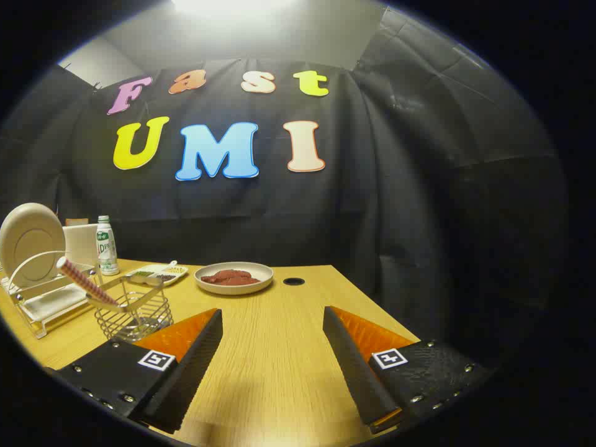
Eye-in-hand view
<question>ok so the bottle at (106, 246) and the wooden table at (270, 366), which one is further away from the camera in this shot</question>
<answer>the bottle</answer>
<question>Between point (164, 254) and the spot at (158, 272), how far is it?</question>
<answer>approximately 306 mm</answer>
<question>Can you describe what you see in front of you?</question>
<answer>I see a light wooden table with a wire basket, a dish rack, a bottle and a pale dish holding something reddish-brown. Behind it hangs a dark curtain with colorful letters spelling "Fast UMI". My two gripper fingers, with orange inner parts and black-and-white markers, reach in from the bottom.</answer>
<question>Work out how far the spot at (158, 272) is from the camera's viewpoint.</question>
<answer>approximately 427 mm</answer>
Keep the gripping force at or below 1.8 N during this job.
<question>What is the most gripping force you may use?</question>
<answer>1.8 N</answer>
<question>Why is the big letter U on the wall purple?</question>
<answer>It isn't purple; the U is yellow.</answer>
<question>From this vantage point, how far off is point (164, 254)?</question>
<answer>approximately 682 mm</answer>
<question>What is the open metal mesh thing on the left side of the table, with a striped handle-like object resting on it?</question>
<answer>It's a small wire basket.</answer>
